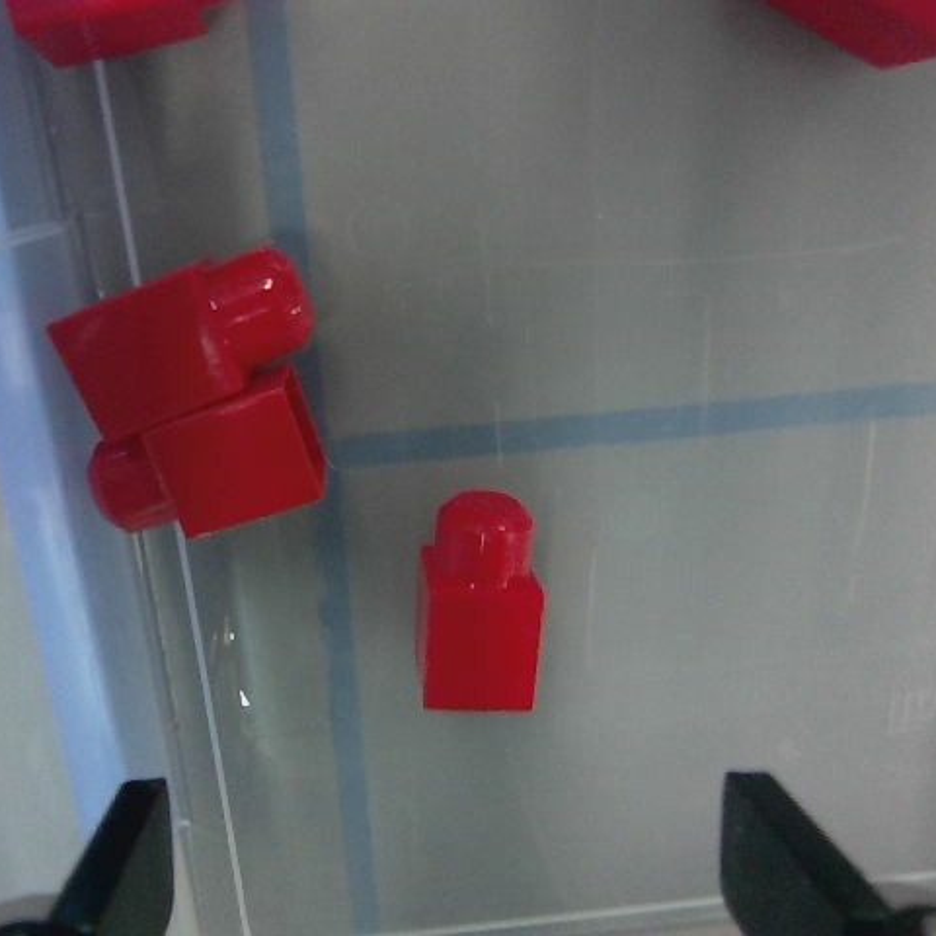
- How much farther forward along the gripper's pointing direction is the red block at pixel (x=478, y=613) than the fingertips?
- roughly 79 millimeters
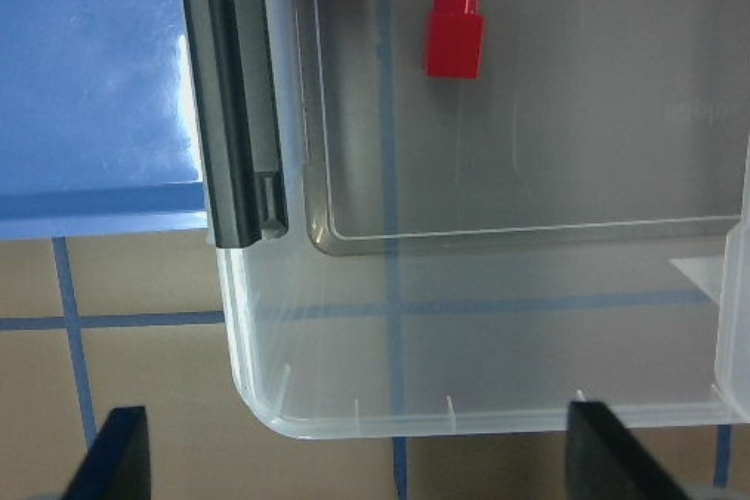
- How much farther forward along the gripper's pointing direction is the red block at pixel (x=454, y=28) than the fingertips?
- roughly 257 millimeters
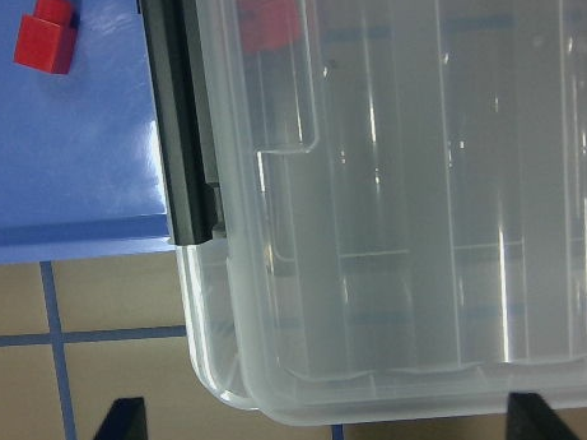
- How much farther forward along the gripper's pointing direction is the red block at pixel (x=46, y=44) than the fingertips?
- roughly 297 millimeters
